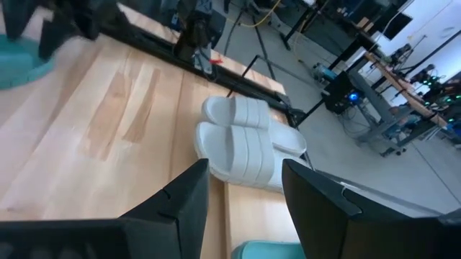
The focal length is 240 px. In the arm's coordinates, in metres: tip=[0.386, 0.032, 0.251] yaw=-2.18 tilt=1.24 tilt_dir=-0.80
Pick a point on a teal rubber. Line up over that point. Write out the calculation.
Teal rubber: at (24, 68)
Going straight down, the gripper lands: below the image
Gap right in the image ≈ -0.238 m
Gap up in the image ≈ 0.251 m
Image right, in the arm's axes = (cos(yaw), sin(yaw)) = (cos(-2.18), sin(-2.18)) = (-0.572, -0.820)
Image up, in the arm's axes = (-sin(yaw), cos(yaw)) = (0.820, -0.572)
Move = gap right * image right + gap up * image up = -0.238 * (-0.572, -0.820) + 0.251 * (0.820, -0.572) = (0.342, 0.052) m
New position = tip + move = (0.386, 0.032) + (0.342, 0.052) = (0.728, 0.084) m
Distance to move = sqrt(0.342^2 + 0.052^2) = 0.346 m
Already lined up (within 0.02 m)? 0.346 >= 0.02, so no
